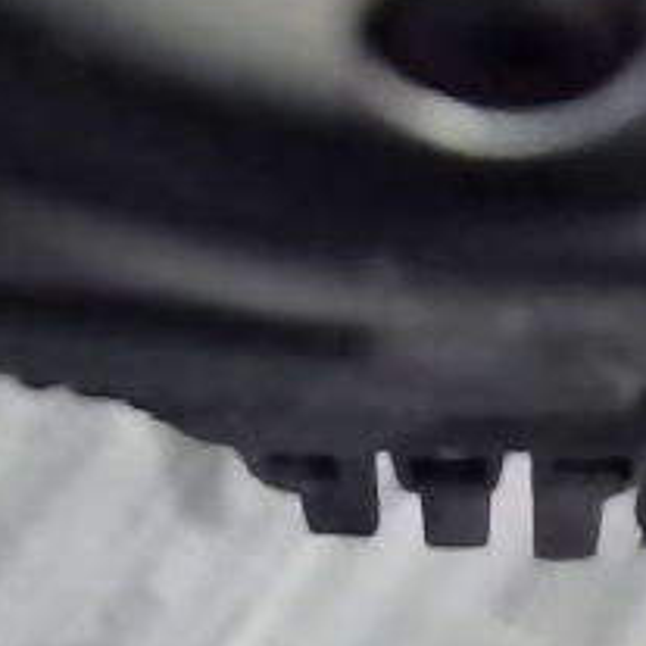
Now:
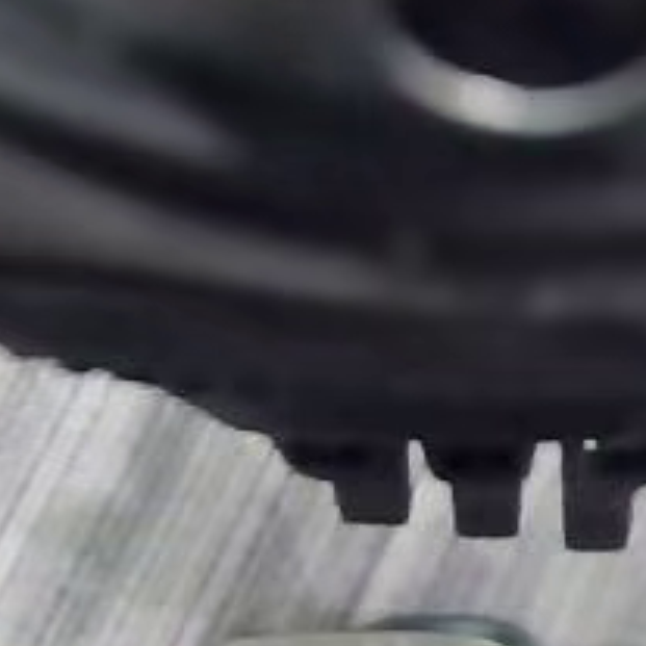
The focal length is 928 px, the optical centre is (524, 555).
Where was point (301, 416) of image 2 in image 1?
on the gripper
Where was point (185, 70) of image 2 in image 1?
on the gripper
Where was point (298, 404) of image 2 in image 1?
on the gripper
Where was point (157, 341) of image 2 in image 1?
on the gripper
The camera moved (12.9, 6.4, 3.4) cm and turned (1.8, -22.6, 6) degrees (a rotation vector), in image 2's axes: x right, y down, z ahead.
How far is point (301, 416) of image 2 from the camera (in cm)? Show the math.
Match in image 1: it moves with the camera, so can't triangulate
Depth ≈ 7.2 cm
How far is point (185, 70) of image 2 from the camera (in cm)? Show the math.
Match in image 1: it moves with the camera, so can't triangulate
Depth ≈ 4.3 cm
